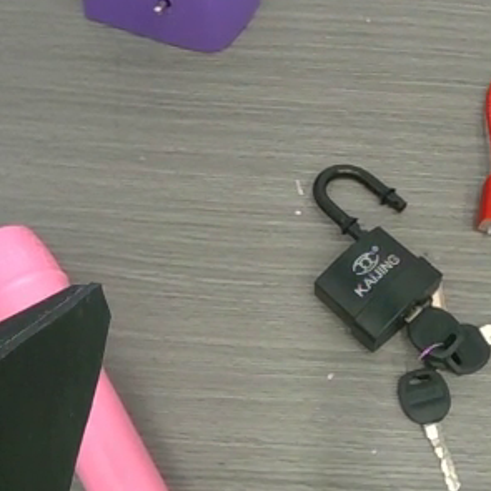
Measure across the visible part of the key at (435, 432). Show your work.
Real span ≈ 6.4 cm
Endpoints: (415, 370), (455, 490)
Span in pixels = √((455 − 415)² + (490 − 370)²) = 126 px
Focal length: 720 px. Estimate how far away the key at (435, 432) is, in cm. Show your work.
Distance = focal length × real span ÷ span in pixels = 720 × 6.4 ÷ 126 = 36.6 cm
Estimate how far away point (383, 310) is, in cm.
38.1
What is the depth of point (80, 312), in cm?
13.4
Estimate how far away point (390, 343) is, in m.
0.400
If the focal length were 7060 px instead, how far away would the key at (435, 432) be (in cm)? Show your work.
Distance = focal length × real span ÷ span in pixels = 7060 × 6.4 ÷ 126 = 358.6 cm
